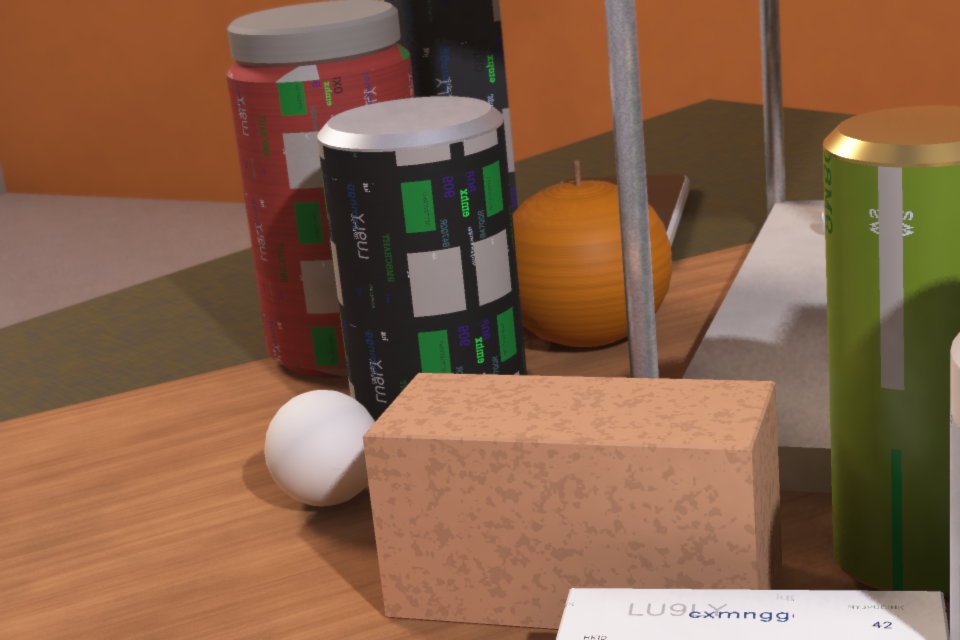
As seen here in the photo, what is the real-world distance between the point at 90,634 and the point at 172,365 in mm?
236

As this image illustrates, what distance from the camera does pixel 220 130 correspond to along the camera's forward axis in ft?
13.630

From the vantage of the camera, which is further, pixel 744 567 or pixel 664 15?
pixel 664 15

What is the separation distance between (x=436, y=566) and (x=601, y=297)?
0.204 metres

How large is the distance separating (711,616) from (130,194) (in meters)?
4.081

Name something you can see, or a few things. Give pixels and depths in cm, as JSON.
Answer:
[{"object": "box", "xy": [570, 492], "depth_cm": 45.6}]

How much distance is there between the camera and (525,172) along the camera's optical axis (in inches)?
38.72

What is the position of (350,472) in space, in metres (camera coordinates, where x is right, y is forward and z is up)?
(-0.043, 0.550, -0.051)

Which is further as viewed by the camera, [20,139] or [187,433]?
[20,139]

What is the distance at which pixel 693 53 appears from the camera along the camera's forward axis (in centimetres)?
352.2

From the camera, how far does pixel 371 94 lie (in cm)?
64.7

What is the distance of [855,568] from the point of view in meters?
0.476

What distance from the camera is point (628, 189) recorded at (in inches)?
20.51

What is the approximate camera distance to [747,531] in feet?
1.458

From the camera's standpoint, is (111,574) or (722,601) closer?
(722,601)

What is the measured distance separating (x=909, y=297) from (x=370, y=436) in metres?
0.154

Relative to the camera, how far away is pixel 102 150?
4350 mm

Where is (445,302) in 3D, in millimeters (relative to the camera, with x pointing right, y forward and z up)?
(-12, 568, 6)
